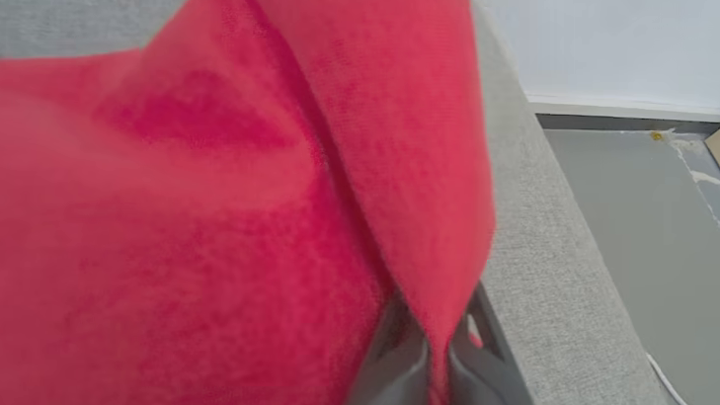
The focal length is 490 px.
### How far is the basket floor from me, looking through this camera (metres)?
The camera can't see the basket floor from here.

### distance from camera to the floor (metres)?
0.613 m

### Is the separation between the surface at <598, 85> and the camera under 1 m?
Yes

